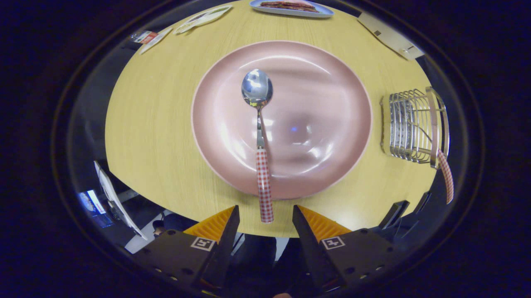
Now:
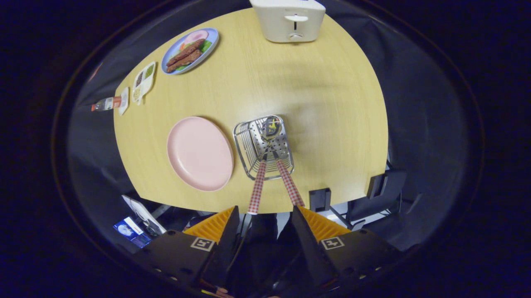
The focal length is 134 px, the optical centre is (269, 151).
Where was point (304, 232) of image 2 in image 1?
on the gripper
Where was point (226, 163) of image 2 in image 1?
[339, 144]
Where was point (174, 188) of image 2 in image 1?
[162, 175]
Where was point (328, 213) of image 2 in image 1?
hidden
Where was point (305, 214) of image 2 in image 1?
on the gripper
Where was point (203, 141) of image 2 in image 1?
[305, 88]
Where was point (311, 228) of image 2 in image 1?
on the gripper
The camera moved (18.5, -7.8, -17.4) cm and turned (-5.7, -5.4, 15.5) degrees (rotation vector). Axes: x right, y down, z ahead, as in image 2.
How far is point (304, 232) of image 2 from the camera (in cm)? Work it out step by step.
Same point in image 1: it moves with the camera, so can't triangulate
Depth ~ 8.3 cm
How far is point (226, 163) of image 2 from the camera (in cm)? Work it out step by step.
Same point in image 1: (339, 144)
Lens distortion: too large to triangulate
Depth ~ 30.1 cm
